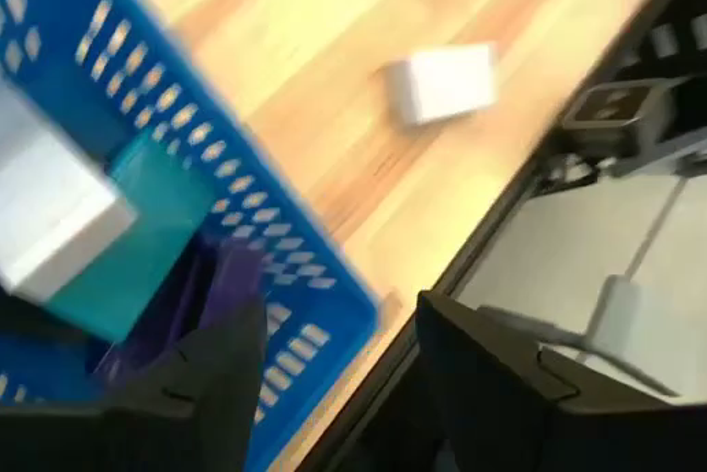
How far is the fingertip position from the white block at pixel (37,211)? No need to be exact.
roughly 8 centimetres
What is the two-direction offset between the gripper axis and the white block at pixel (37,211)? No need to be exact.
left: 8 centimetres / up: 2 centimetres
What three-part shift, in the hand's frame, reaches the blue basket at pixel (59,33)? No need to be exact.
left: 9 centimetres / up: 7 centimetres / forward: 6 centimetres
